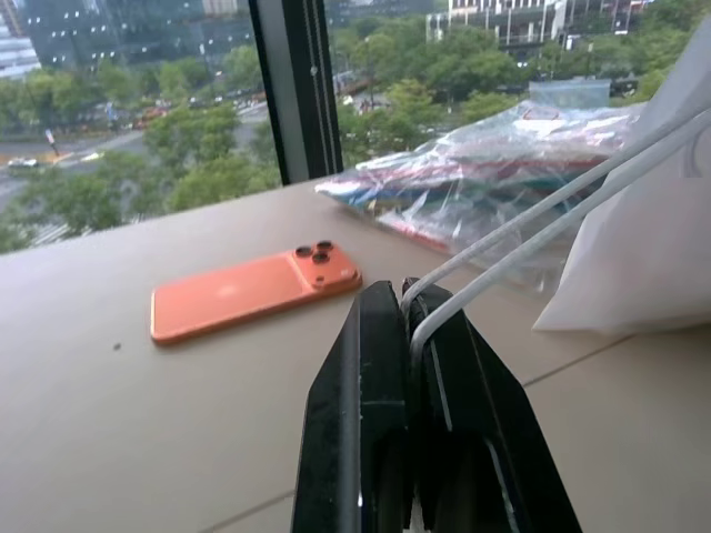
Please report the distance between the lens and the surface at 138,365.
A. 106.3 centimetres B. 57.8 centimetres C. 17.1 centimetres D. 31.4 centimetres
D. 31.4 centimetres

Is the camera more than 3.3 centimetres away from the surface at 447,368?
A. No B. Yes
B. Yes

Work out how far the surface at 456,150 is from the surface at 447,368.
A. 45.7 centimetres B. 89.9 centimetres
A. 45.7 centimetres

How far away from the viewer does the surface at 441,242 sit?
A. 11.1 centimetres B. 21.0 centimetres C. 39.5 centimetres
C. 39.5 centimetres

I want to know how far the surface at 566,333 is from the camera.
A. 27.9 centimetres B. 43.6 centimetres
A. 27.9 centimetres

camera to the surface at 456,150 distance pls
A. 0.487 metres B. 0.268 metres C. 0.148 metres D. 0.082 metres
A. 0.487 metres

